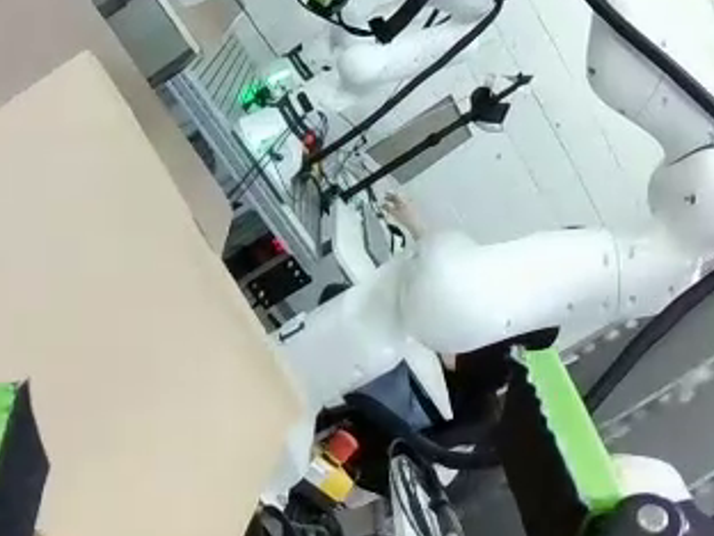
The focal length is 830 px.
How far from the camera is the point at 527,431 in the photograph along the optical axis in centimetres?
13.9

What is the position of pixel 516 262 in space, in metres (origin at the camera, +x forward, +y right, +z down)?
(0.896, 0.174, -0.004)

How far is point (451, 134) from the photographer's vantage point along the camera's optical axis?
2619 mm

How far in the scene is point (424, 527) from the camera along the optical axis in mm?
1223

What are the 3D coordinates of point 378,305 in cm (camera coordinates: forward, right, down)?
(94.6, 2.5, 4.3)

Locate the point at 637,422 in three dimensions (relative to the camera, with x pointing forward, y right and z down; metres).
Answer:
(3.377, 1.199, 0.667)

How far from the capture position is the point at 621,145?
378.7cm

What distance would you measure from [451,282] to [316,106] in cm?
121.0

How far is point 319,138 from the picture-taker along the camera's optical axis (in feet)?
6.554

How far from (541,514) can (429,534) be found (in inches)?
45.34

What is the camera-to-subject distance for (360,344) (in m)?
0.938

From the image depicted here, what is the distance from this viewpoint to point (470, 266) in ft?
2.928

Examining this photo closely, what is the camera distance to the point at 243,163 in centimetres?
188.4

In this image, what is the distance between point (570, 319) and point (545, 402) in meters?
0.809

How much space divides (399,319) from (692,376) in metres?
2.961

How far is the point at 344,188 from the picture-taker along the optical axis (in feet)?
8.148
